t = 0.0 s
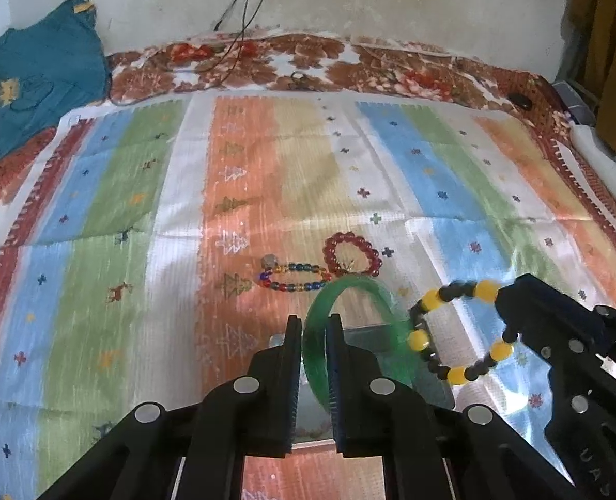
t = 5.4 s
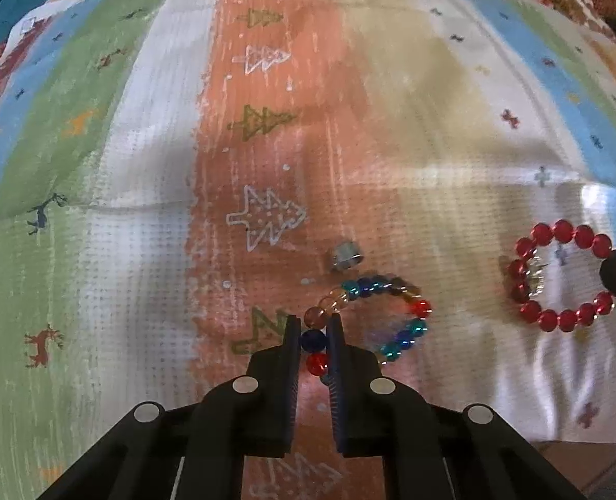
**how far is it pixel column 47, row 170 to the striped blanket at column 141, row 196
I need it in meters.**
Roughly 0.093 metres.

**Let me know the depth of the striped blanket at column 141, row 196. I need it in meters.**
Roughly 0.158 metres from the viewpoint.

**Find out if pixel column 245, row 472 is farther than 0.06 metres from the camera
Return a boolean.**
True

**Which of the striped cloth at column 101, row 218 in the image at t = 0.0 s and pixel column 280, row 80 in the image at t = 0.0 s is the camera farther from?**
It's pixel column 280, row 80 in the image at t = 0.0 s.

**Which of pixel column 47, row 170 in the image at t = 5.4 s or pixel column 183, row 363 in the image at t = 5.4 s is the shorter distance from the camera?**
Pixel column 183, row 363 in the image at t = 5.4 s is in front.

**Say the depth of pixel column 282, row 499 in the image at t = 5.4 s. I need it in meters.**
About 0.108 metres.

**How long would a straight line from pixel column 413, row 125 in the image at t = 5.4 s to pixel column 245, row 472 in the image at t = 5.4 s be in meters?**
I get 0.214 metres.

